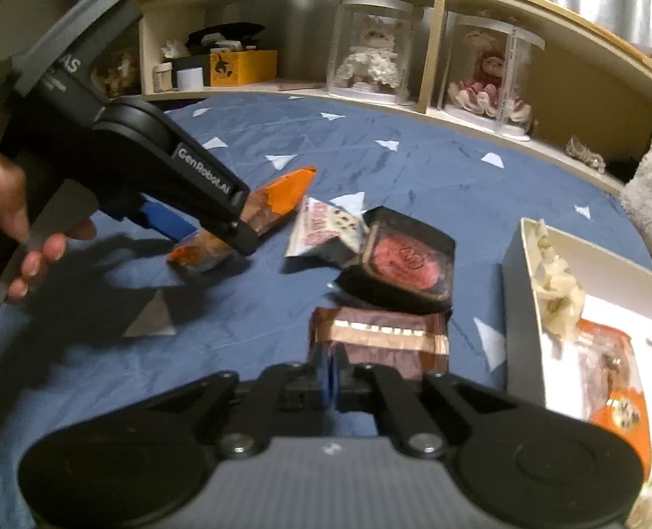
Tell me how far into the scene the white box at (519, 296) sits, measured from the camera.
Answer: Approximately 19.0 centimetres.
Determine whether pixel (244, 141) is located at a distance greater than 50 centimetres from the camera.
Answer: Nope.
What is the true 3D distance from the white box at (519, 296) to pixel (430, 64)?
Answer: Approximately 45.1 centimetres.
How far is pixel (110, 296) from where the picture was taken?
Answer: Approximately 19.2 centimetres.
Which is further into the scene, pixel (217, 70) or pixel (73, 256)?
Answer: Pixel (217, 70).
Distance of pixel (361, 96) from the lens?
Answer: Approximately 54.4 centimetres.
